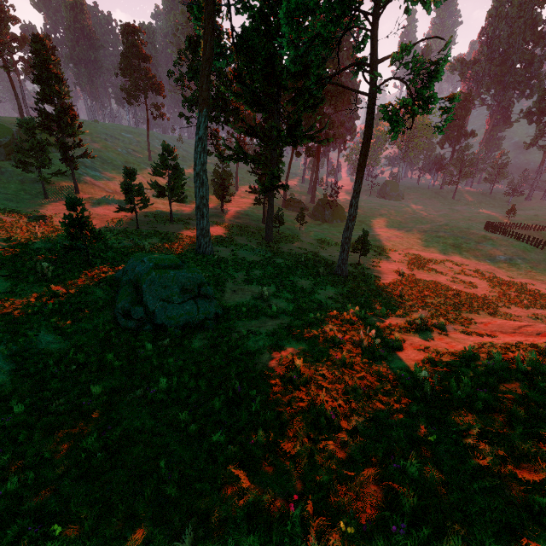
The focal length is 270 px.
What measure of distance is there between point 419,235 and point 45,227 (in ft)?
158

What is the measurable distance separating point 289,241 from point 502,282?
22.7 metres

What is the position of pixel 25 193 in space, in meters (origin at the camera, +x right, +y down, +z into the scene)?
(-30.38, -9.78, 33.47)

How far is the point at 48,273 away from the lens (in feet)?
39.2

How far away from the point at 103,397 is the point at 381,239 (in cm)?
4011

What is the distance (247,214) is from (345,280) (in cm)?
2865

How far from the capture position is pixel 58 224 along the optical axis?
1067 inches

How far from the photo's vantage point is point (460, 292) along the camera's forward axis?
22656 mm

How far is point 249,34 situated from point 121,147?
177ft

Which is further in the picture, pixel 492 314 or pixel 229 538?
pixel 492 314

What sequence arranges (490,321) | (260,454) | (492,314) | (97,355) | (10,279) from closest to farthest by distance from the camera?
(260,454) < (97,355) < (10,279) < (490,321) < (492,314)

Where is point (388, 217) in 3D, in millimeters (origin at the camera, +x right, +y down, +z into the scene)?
(23607, -11237, 55750)

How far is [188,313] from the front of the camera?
34.9ft

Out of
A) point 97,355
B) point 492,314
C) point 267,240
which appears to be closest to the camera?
point 97,355

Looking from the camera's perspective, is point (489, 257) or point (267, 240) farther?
point (489, 257)

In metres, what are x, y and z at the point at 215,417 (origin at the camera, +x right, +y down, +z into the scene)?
(-1.17, 2.94, 5.54)

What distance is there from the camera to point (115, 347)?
8547 millimetres

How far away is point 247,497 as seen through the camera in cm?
392

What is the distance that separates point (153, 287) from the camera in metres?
10.2

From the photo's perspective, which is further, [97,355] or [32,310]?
[32,310]

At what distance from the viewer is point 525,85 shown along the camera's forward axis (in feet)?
250

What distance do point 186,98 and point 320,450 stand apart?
34688mm

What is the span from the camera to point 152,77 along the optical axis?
54.0m
